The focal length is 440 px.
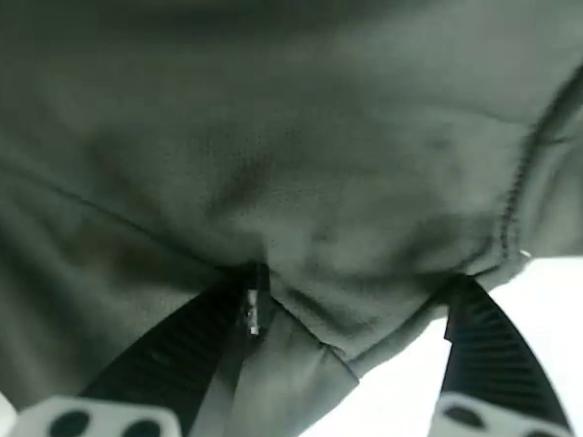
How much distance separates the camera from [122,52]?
0.107m

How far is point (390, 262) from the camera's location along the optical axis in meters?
0.127

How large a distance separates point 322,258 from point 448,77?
0.058 m

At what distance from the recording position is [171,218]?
0.121 metres

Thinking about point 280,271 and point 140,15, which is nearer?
point 140,15

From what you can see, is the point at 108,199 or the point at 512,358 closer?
the point at 512,358

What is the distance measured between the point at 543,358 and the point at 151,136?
13.5 centimetres

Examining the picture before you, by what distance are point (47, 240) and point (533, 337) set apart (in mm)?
146

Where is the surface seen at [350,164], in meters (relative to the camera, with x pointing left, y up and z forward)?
(-0.016, 0.015, 0.120)

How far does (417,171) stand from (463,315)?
0.039m

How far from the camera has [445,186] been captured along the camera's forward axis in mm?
122

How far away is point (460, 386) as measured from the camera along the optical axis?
85 millimetres

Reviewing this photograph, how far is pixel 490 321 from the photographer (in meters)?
0.104

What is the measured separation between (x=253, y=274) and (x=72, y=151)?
5.7 cm

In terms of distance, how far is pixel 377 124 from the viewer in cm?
11.7

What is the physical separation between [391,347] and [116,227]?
87mm

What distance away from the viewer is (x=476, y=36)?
4.32 inches

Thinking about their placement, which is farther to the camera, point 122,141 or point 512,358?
point 122,141

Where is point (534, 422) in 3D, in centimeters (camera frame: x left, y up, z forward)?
(-4.0, -3.4, 7.3)

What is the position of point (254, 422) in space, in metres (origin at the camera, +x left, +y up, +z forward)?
(0.011, -0.063, 0.137)

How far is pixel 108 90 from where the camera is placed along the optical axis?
0.362 feet
